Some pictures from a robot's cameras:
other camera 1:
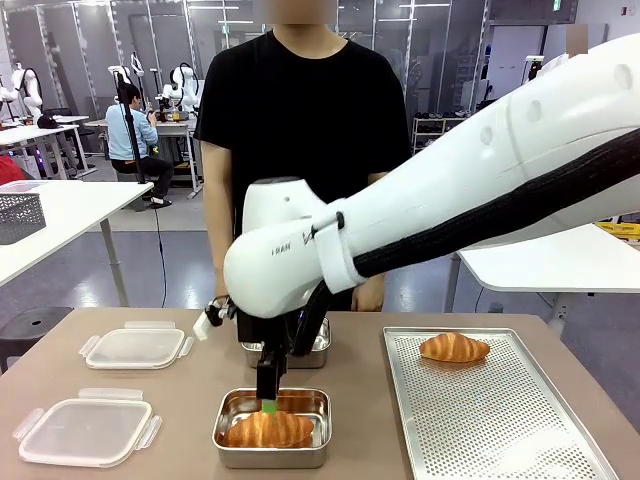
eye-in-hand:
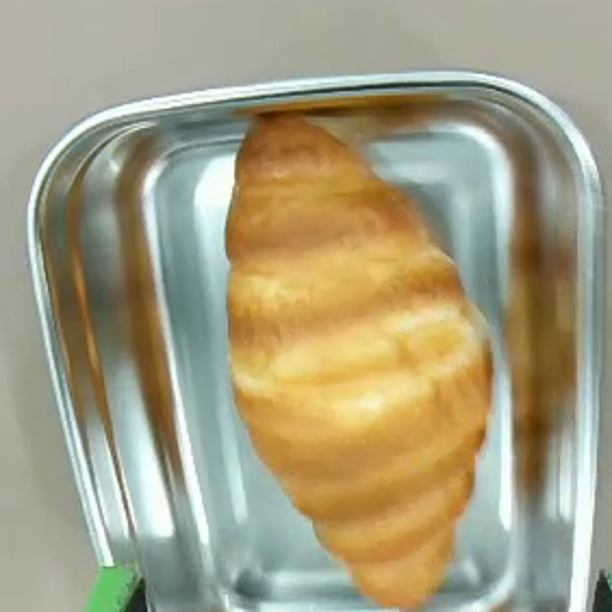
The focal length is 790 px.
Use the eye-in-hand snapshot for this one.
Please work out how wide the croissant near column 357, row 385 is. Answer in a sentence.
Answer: In reality, the croissant near column 357, row 385 is 6.5 centimeters wide.
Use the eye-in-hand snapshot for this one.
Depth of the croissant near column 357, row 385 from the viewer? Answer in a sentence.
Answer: Seen from the camera, the croissant near column 357, row 385 lies at a depth of 18.6 centimeters.
